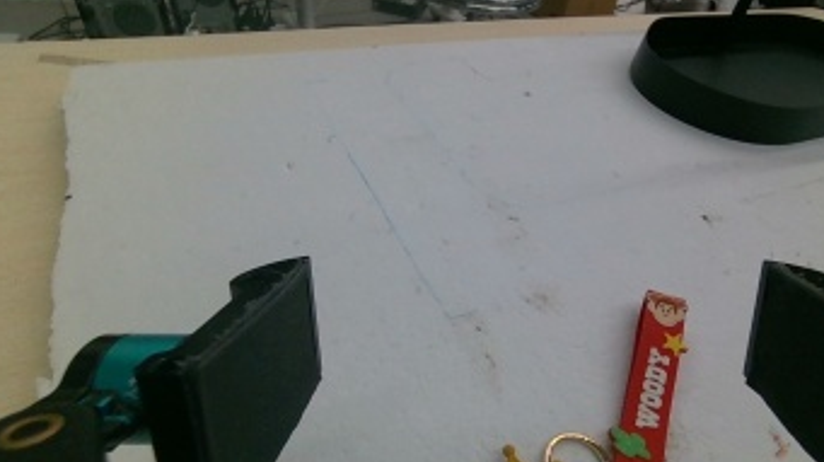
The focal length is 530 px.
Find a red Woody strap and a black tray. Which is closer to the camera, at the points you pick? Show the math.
Red Woody strap: pixel (639, 434), depth ≈ 18.3 cm
Black tray: pixel (774, 78), depth ≈ 47.5 cm
Compare the depths: 18.3 < 47.5
Answer: red Woody strap
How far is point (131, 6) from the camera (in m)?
1.183
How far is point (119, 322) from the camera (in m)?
0.192
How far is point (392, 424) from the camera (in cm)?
18.0
